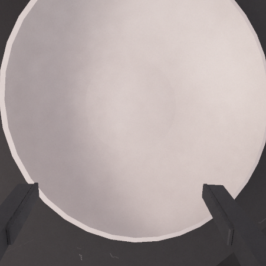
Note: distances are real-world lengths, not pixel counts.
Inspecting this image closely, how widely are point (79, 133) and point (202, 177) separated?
0.104m

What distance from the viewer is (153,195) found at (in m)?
0.234

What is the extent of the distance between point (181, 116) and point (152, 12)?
87 mm

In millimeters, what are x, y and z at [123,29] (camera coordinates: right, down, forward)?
(-7, -81, 235)

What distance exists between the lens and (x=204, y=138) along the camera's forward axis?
254 millimetres

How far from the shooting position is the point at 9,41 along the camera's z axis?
0.171 m

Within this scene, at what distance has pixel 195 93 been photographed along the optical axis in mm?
257

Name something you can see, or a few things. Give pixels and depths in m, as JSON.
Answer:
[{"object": "bowl", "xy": [134, 102], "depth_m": 0.243}]

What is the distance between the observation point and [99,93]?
0.234 metres

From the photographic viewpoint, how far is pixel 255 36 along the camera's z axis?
0.224 m

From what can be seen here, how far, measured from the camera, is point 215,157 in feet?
0.809

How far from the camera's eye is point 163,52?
0.249m

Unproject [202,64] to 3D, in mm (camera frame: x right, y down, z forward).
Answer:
(58, -57, 252)
